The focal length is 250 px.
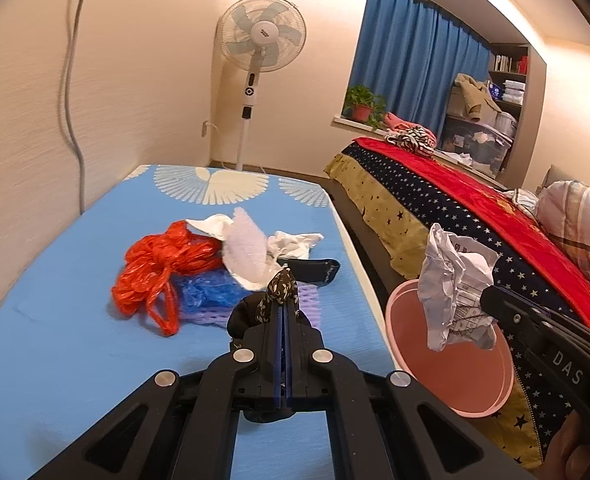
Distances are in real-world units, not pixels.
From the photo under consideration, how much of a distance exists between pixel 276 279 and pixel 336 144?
162.9cm

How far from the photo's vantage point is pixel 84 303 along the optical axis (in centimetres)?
19.1

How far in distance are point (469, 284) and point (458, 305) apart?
0.018 meters

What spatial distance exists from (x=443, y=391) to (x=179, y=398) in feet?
1.673

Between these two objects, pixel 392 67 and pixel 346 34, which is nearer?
pixel 346 34

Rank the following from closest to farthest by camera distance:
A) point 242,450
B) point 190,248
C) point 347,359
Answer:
point 347,359, point 242,450, point 190,248

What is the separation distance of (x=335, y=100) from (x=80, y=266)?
1592 mm

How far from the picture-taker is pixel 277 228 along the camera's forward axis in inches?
16.26

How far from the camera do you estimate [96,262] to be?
0.243 m

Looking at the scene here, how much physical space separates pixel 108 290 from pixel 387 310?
340 mm

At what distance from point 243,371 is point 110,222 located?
37.6 cm

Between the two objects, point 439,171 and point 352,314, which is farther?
point 439,171

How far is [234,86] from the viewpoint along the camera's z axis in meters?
1.295

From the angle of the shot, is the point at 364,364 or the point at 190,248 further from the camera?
the point at 190,248

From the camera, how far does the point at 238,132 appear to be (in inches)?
57.06

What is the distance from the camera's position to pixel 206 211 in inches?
16.57

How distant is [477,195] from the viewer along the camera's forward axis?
0.511 metres

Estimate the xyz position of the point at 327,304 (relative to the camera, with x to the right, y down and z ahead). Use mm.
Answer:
(38, 74, 283)

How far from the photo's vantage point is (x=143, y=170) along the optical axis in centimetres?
50.3

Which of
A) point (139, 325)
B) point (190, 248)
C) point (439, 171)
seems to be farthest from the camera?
point (439, 171)

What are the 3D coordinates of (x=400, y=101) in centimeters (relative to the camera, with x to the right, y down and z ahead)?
(101.3, -130.5, 196.5)

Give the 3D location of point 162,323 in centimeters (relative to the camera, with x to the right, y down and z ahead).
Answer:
(-12.1, 7.6, 19.7)

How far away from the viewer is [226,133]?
144.2cm
